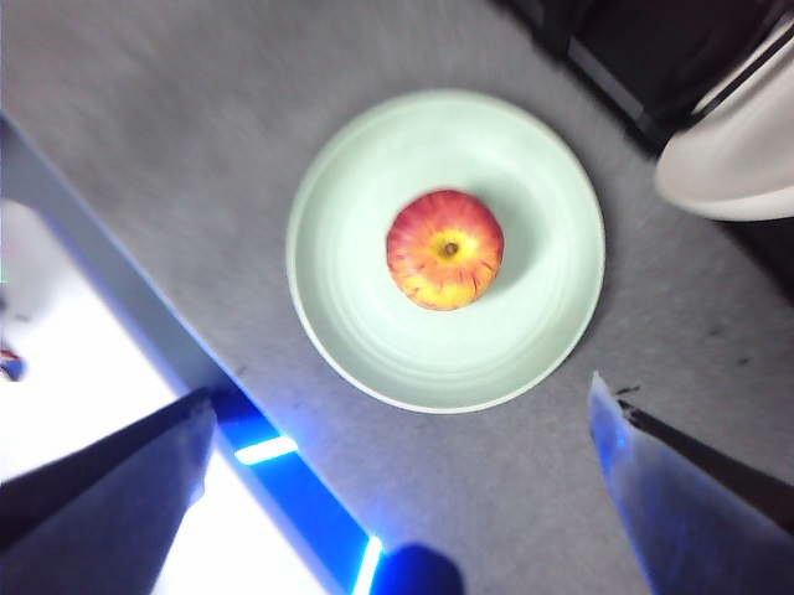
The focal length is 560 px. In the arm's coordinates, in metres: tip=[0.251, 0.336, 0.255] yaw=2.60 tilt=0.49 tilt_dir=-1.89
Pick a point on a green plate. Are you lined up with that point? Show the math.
Green plate: at (475, 356)
Spot straight below the gripper: (445, 373)
Error right in the picture: about 0.020 m
Error up in the picture: about 0.012 m
Picture right, in the arm's axes = (cos(yaw), sin(yaw)) = (cos(2.60), sin(2.60)) = (-0.857, 0.516)
Picture up, in the arm's axes = (-sin(yaw), cos(yaw)) = (-0.516, -0.857)
Move = error right * picture right + error up * picture up = 0.020 * (-0.857, 0.516) + 0.012 * (-0.516, -0.857) = (-0.023, 0.000) m
New position = tip + move = (0.251, 0.336) + (-0.023, 0.000) = (0.228, 0.336) m
Distance to move = sqrt((-0.023)^2 + 0.000^2) = 0.023 m
Lined up (within 0.02 m)? 0.023 >= 0.02, so no
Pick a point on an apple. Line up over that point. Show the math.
Apple: at (444, 241)
Spot straight below the gripper: (445, 373)
Error right in the picture: about 0.002 m
Error up in the picture: about 0.076 m
Picture right, in the arm's axes = (cos(yaw), sin(yaw)) = (cos(2.60), sin(2.60)) = (-0.857, 0.516)
Picture up, in the arm's axes = (-sin(yaw), cos(yaw)) = (-0.516, -0.857)
Move = error right * picture right + error up * picture up = 0.002 * (-0.857, 0.516) + 0.076 * (-0.516, -0.857) = (-0.041, -0.064) m
New position = tip + move = (0.251, 0.336) + (-0.041, -0.064) = (0.210, 0.272) m
Distance to move = sqrt((-0.041)^2 + (-0.064)^2) = 0.076 m
Already lined up (within 0.02 m)? 0.076 >= 0.02, so no
